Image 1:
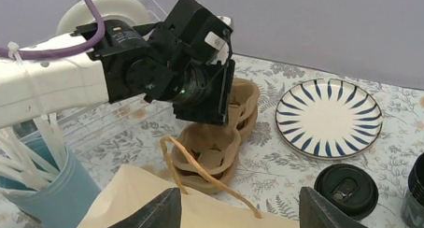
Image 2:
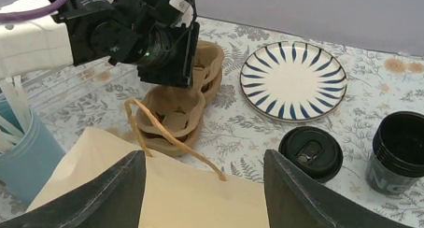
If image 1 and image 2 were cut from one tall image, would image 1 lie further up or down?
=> Up
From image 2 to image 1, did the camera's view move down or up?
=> Up
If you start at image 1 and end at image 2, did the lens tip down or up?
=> Down
